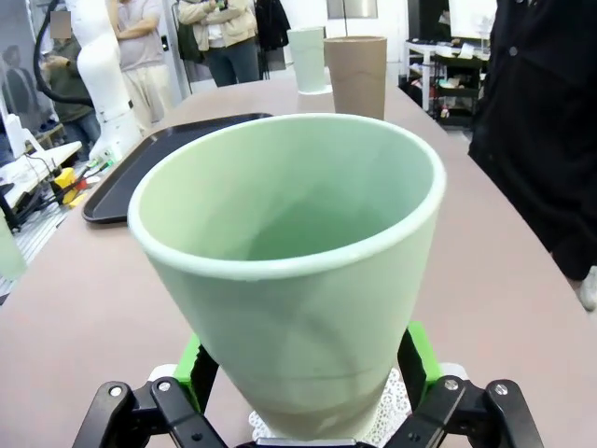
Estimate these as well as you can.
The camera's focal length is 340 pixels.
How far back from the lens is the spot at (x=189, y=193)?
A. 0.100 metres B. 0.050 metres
A

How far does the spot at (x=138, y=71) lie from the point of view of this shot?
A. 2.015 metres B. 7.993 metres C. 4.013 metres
A

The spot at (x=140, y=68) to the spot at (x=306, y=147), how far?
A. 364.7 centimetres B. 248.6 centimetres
B

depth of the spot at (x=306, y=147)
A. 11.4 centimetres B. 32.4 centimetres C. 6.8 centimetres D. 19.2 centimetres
A

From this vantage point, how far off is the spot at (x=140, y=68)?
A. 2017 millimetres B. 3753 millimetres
A

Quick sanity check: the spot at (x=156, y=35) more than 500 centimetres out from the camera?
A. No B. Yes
A

